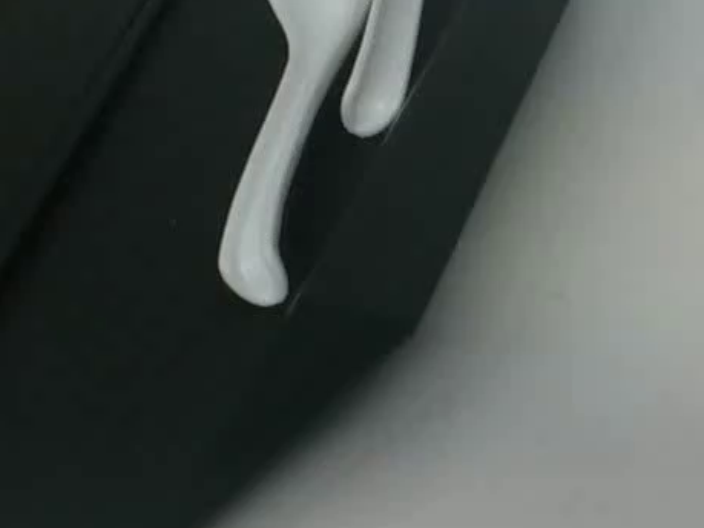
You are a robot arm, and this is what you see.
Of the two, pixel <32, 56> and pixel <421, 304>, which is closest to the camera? pixel <421, 304>
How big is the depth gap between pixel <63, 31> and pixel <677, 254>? 0.083 metres
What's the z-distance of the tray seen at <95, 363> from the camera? 0.328 metres
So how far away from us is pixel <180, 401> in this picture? 0.317 metres
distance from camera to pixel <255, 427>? 0.289 metres
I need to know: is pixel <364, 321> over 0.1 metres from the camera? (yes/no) yes
